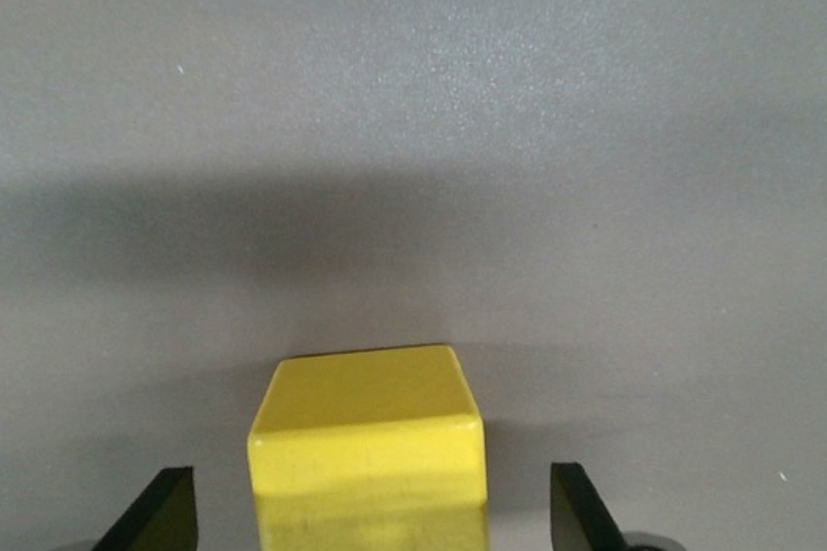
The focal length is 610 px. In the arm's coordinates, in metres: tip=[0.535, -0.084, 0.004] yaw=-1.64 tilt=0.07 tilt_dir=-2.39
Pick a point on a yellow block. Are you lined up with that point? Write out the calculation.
Yellow block: at (366, 503)
Where the gripper would land: (373, 476)
Offset right in the image ≈ -0.001 m
Offset up in the image ≈ 0.015 m (measured parallel to the ground, though from here the point appears below the landing spot)
Image right, in the arm's axes = (cos(yaw), sin(yaw)) = (cos(-1.64), sin(-1.64)) = (-0.069, -0.998)
Image up, in the arm's axes = (-sin(yaw), cos(yaw)) = (0.998, -0.069)
Move = offset right · image right + offset up · image up = -0.001 · (-0.069, -0.998) + 0.015 · (0.998, -0.069) = (0.015, 0.000) m
New position = tip + move = (0.535, -0.084) + (0.015, 0.000) = (0.550, -0.084) m
Length of the move = √(0.015² + 0.000²) = 0.015 m
Lined up (within 0.02 m)? 0.015 < 0.02, so yes
